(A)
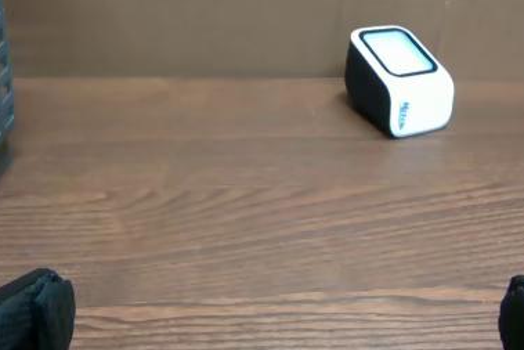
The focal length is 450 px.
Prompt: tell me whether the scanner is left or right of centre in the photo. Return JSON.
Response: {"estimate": "right"}

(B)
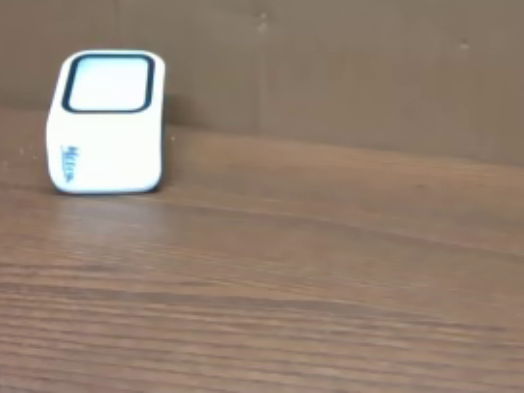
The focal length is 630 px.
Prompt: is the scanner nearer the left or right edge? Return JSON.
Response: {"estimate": "left"}

